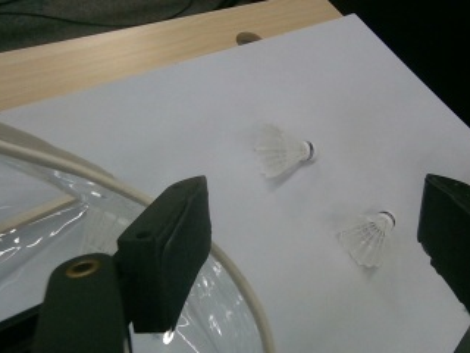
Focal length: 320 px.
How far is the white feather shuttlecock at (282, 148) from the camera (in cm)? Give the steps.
Physical size: about 5.6 cm
Edge pixels: (272, 125), (291, 167)
Size in pixels = sqrt((291 - 272)^2 + (167 - 125)^2) = 46 px
Distance from the camera = focal length * physical size / size in pixels = 320 * 5.6 / 46 = 39.0 cm
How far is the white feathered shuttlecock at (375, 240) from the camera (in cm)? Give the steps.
Physical size: about 5.2 cm
Edge pixels: (360, 218), (384, 253)
Size in pixels = sqrt((384 - 360)^2 + (253 - 218)^2) = 42 px
Distance from the camera = focal length * physical size / size in pixels = 320 * 5.2 / 42 = 39.6 cm
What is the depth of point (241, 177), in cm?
38.6
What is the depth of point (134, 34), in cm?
45.9
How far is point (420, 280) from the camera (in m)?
0.399
